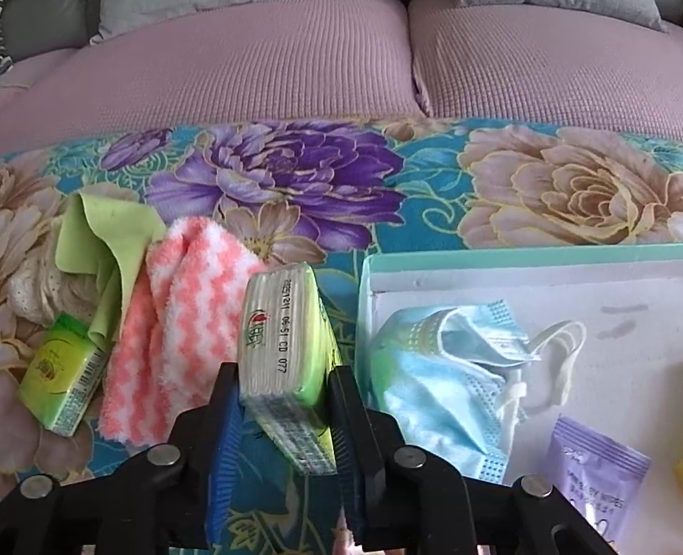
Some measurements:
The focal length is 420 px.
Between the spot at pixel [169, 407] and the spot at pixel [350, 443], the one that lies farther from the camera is the spot at pixel [169, 407].
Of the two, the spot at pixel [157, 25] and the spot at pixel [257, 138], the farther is the spot at pixel [157, 25].
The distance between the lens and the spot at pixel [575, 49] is 43.4 centimetres.
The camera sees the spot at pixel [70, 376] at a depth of 19.0 centimetres.
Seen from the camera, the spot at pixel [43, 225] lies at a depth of 30.4 centimetres.
